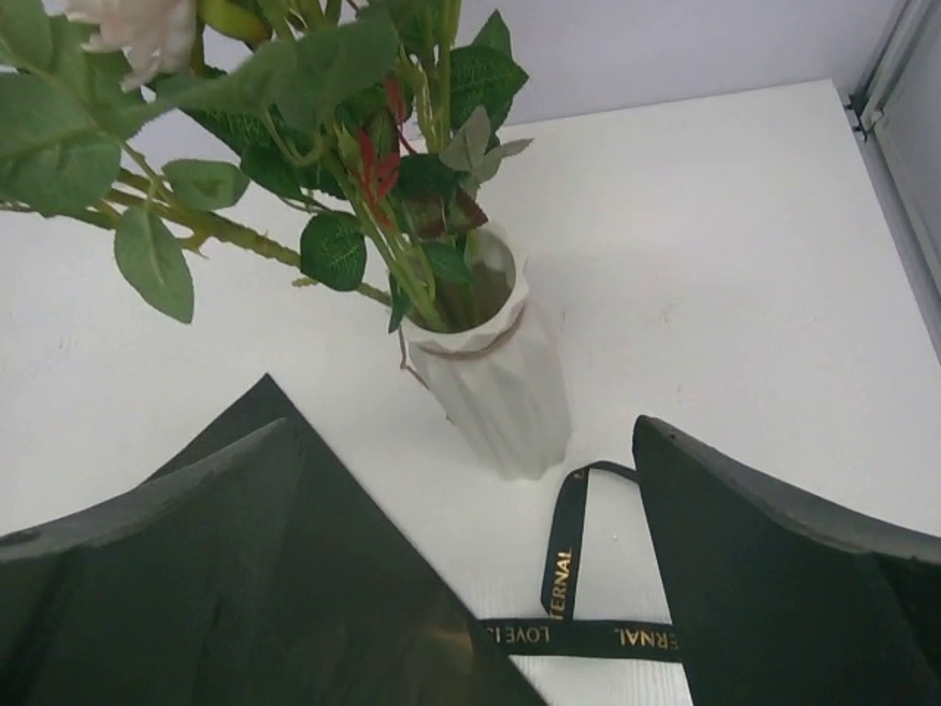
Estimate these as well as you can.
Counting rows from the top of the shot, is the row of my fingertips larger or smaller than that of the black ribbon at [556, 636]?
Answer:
smaller
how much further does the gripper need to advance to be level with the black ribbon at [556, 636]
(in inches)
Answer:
1.0 inches
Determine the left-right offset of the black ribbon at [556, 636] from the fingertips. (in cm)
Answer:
right: 6.1 centimetres
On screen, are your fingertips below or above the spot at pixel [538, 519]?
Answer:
above
